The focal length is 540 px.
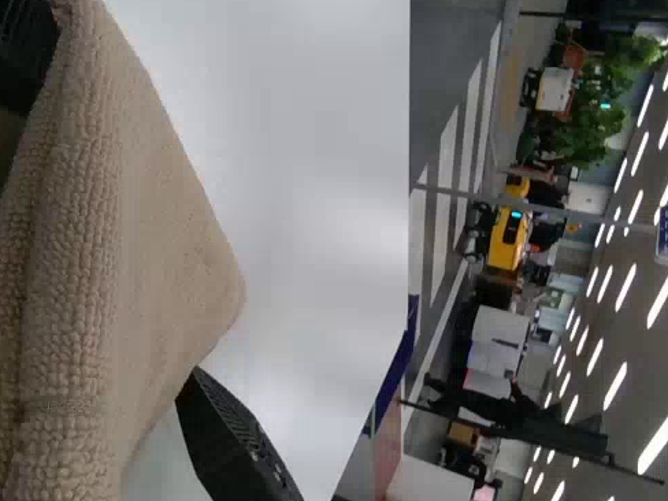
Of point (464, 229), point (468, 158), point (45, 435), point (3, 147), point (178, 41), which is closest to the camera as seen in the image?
point (45, 435)

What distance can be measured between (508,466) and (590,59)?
6.74m

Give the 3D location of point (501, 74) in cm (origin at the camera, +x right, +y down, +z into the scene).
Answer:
(194.0, -204.9, 643.5)

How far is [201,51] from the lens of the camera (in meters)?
0.26

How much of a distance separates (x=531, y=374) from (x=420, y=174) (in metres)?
5.98

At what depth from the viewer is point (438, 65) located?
13.360ft

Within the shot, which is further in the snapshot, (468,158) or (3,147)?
(468,158)

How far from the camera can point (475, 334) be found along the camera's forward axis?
855.9 centimetres

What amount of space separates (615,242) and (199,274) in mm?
9305

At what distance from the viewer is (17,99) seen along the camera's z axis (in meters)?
0.14

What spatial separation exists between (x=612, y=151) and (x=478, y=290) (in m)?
3.16

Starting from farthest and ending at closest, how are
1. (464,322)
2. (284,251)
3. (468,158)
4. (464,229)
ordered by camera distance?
(464,322) > (464,229) > (468,158) > (284,251)

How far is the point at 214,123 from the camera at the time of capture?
27.7 cm

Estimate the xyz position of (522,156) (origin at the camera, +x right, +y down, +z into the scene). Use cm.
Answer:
(319.2, -159.9, 945.1)

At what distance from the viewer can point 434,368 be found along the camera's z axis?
750.2 cm

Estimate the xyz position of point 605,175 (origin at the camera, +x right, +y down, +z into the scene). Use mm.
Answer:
(4459, -1228, 9202)

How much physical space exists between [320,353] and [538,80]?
9.13m

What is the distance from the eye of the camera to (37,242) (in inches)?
5.02

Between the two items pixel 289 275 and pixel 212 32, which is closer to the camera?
pixel 212 32

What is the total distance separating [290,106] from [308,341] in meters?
0.21

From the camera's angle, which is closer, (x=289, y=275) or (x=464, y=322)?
(x=289, y=275)

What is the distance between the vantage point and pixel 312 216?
42.1cm

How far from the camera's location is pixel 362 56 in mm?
436
